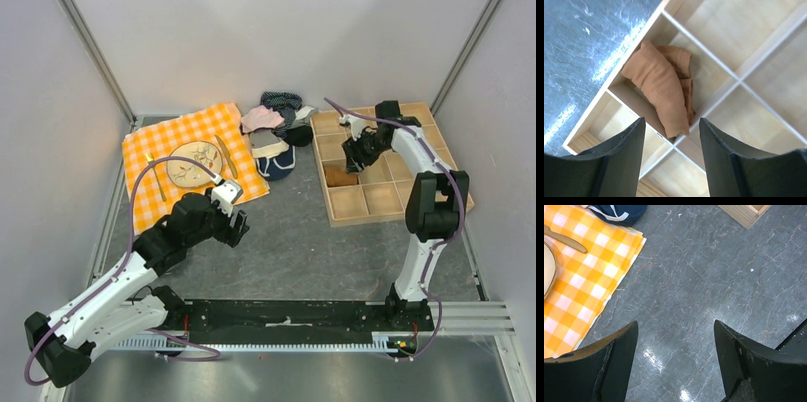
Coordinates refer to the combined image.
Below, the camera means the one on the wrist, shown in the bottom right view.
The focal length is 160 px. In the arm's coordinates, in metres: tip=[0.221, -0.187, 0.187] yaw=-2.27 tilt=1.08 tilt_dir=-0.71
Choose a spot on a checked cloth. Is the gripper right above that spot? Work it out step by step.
Checked cloth: at (585, 274)
Going straight down, the gripper lands at: (676, 331)
Gap right in the picture ≈ -0.187 m
Gap up in the picture ≈ 0.115 m
Picture right, in the arm's axes = (cos(yaw), sin(yaw)) = (cos(-2.27), sin(-2.27)) = (-0.644, -0.765)
Picture up, in the arm's axes = (-sin(yaw), cos(yaw)) = (0.765, -0.644)
Move = gap right * picture right + gap up * picture up = -0.187 * (-0.644, -0.765) + 0.115 * (0.765, -0.644) = (0.208, 0.069) m
Goal = tip + move = (0.221, -0.187) + (0.208, 0.069) = (0.429, -0.118) m
Length of the move = sqrt(0.208^2 + 0.069^2) = 0.219 m
Lined up (within 0.02 m)? 0.219 >= 0.02, so no
